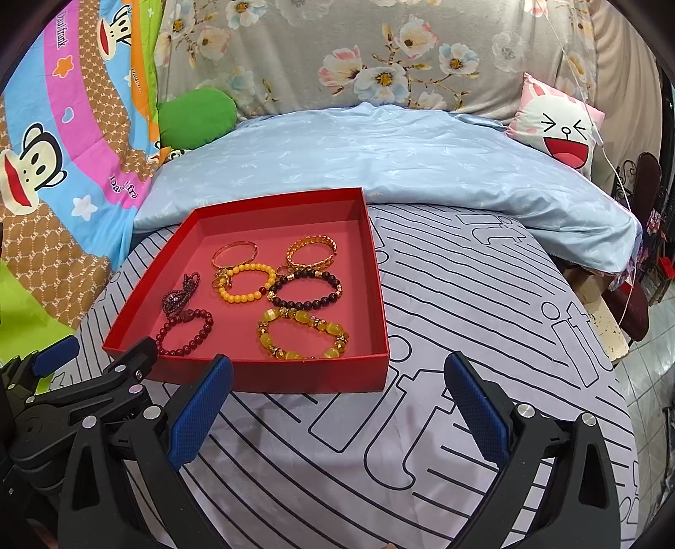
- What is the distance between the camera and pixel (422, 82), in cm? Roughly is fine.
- 79 cm
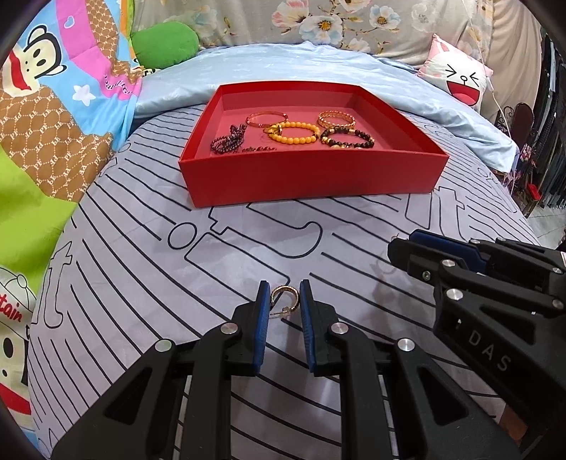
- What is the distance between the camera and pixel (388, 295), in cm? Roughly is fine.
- 13 cm
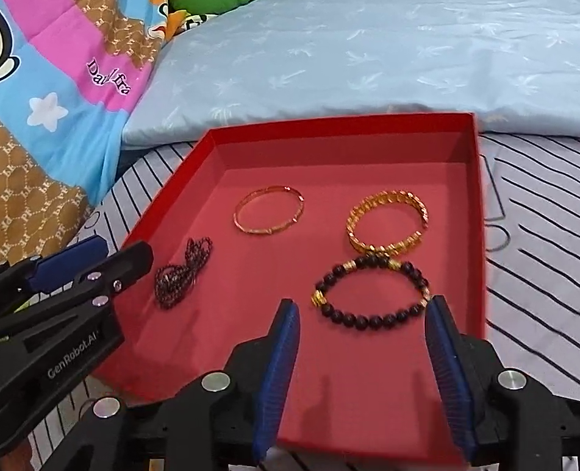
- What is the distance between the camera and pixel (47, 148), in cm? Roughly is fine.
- 43 cm
